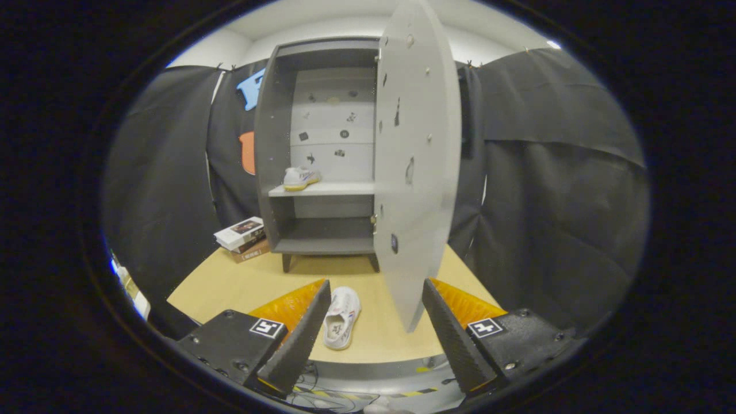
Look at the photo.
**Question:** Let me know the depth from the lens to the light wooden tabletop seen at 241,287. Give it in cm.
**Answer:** Maybe 21 cm.

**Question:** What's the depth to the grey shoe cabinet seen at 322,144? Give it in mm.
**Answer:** Depth: 287 mm.

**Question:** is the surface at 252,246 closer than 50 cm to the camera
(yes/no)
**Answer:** yes

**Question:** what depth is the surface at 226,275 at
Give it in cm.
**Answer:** Looks like 22 cm.

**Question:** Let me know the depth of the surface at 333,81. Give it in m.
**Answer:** That's 0.24 m.

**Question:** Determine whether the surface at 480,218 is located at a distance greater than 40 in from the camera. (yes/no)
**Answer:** no

